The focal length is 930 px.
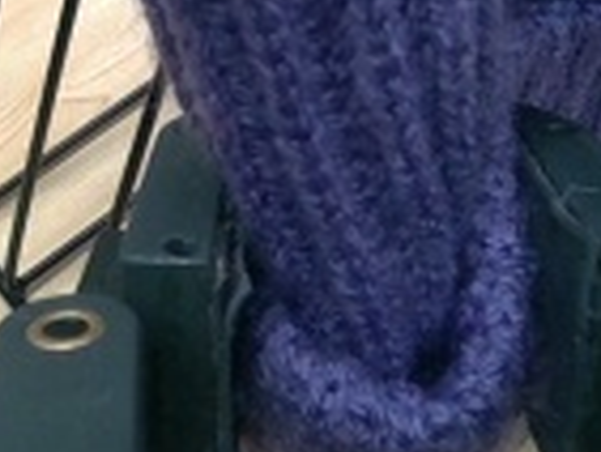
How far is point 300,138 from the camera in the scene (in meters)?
0.064

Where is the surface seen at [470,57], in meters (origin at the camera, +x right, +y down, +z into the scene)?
(0.012, -0.012, 0.066)

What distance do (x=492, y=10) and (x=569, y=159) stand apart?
0.072ft

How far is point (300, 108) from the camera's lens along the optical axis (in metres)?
0.062

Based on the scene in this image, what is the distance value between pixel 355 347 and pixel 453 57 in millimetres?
23

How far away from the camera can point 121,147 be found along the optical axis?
294 millimetres

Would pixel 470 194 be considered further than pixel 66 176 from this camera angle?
No

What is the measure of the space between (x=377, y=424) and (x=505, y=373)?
11mm

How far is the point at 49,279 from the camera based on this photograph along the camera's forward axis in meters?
0.272

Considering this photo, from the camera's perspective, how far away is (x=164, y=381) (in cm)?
7.0

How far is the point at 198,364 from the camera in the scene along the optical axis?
0.070m

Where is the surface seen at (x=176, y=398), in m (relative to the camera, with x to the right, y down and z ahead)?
(-0.009, 0.013, 0.070)

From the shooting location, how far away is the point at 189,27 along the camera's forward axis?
6.1 centimetres

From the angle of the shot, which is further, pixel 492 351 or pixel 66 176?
pixel 66 176

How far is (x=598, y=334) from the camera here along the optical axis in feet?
0.222

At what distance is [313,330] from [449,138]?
0.018 m

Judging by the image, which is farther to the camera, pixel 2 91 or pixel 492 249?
pixel 2 91

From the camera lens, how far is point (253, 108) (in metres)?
0.063

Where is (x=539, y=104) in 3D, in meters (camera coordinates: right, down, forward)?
(0.025, -0.013, 0.097)
